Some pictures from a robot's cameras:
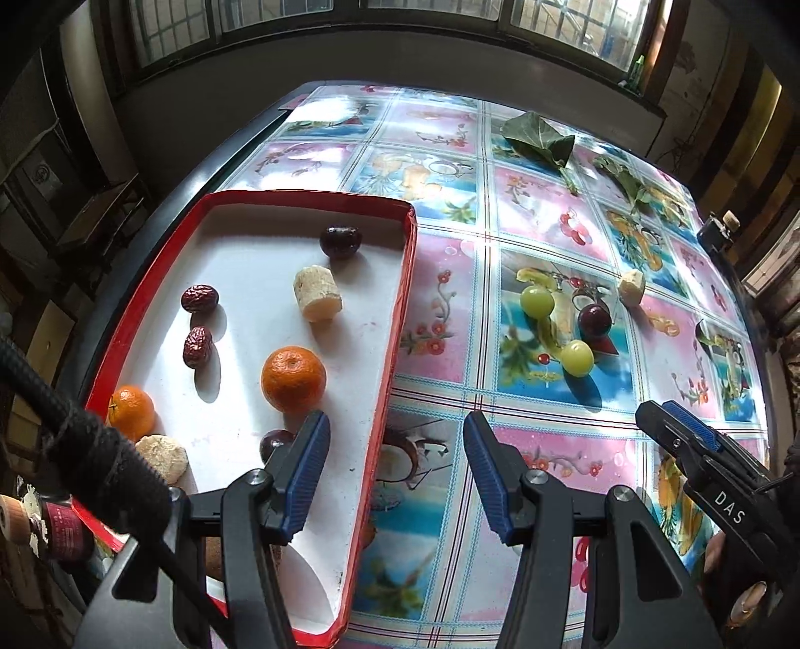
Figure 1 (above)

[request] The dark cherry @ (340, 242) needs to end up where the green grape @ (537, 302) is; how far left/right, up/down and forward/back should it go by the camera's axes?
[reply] Right 13.9 cm, down 4.3 cm, back 0.8 cm.
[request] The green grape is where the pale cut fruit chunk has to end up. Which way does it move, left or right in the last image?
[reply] Right.
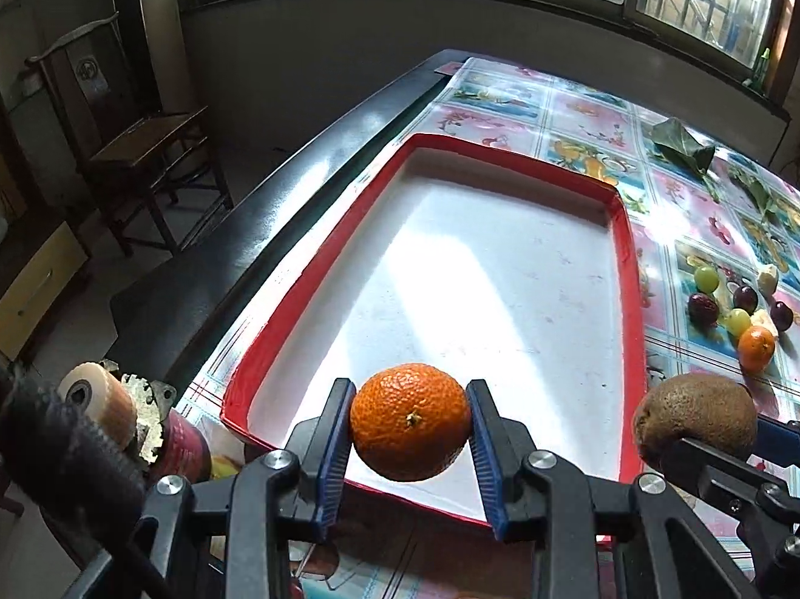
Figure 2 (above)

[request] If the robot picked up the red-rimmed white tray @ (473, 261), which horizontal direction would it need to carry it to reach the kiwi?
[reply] Right.
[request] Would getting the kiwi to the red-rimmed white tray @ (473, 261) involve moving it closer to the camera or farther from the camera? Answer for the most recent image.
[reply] Farther.
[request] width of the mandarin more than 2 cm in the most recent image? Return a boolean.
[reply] True
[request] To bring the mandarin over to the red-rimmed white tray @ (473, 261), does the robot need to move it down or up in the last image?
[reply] Up.
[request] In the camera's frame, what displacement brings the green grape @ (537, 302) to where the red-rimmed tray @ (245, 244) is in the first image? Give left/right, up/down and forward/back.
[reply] Left 22.8 cm, up 5.6 cm, forward 3.3 cm.
